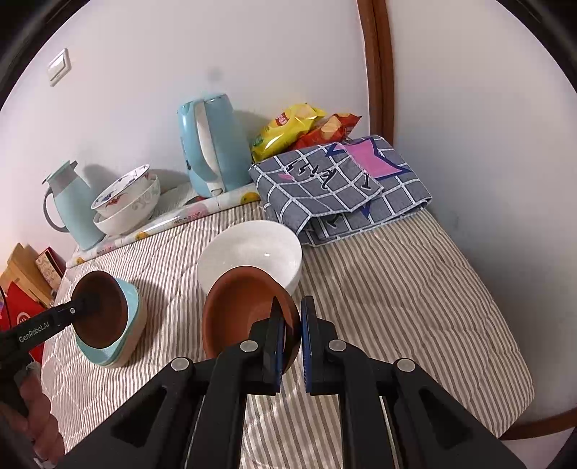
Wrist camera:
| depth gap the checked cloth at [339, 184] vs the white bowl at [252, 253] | 6 centimeters |
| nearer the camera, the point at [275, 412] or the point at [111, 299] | the point at [111, 299] |
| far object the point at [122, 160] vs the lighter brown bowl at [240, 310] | the point at [122, 160] |
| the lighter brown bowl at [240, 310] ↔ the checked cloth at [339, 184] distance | 28 centimeters |
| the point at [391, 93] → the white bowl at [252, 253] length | 52 centimeters |
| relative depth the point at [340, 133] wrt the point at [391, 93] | -7 centimeters |
